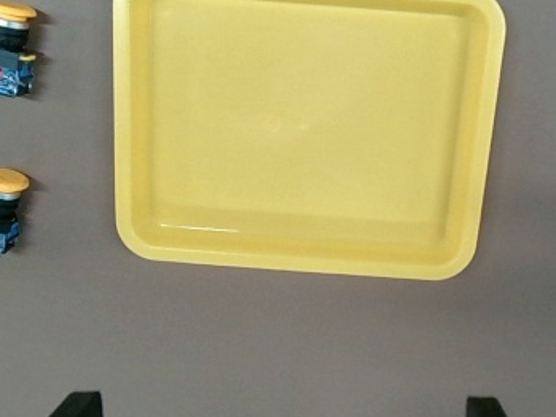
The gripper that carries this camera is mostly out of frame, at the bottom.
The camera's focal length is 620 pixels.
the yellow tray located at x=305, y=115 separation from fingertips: 0.422 m
